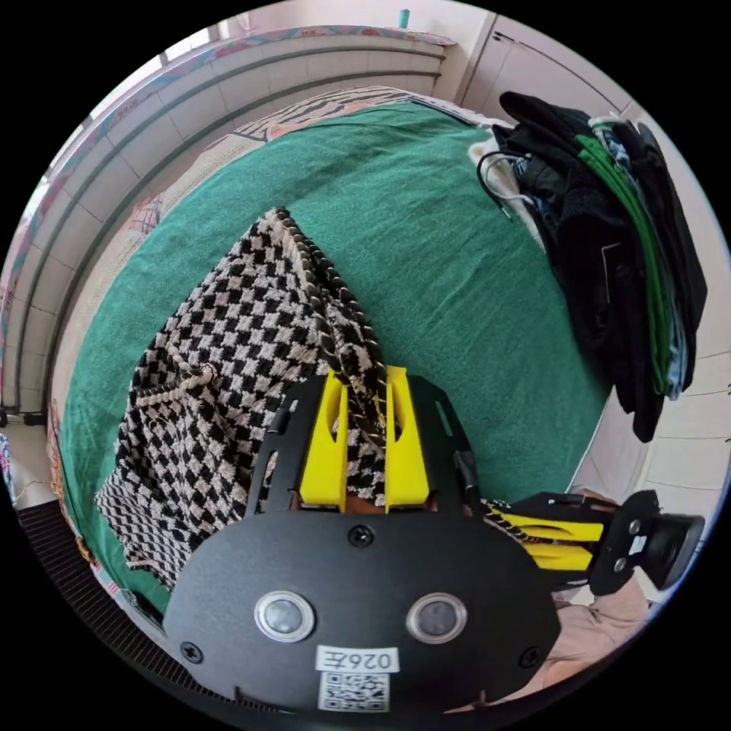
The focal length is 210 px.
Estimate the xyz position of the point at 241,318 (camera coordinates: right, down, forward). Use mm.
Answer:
(-154, -66, 232)

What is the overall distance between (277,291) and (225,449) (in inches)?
7.62

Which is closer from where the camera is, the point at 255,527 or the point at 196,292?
the point at 255,527

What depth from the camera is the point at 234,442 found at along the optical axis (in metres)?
0.226

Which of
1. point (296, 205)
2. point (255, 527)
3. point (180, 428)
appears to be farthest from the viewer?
point (296, 205)

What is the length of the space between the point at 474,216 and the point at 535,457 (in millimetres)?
441

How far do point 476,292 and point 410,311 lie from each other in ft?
0.383

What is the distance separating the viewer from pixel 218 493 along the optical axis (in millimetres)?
194

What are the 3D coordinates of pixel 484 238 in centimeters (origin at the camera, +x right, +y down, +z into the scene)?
(20.7, -23.5, 30.2)

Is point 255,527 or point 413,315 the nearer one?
point 255,527

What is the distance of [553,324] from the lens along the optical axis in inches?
12.01

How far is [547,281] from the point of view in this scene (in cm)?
31.3

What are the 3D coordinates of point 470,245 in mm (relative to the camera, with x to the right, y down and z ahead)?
(173, -211, 297)

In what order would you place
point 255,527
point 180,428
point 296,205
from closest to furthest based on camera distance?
point 255,527
point 180,428
point 296,205

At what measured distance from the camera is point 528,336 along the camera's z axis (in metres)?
0.295

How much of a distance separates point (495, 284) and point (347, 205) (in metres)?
0.270

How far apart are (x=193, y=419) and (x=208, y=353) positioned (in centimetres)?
8.4

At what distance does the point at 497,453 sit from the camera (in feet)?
0.898

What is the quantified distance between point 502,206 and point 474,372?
369 millimetres

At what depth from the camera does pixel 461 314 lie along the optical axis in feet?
0.929

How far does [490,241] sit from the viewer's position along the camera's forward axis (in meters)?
0.303

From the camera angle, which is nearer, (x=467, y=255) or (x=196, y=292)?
(x=196, y=292)

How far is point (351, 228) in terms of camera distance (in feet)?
0.908
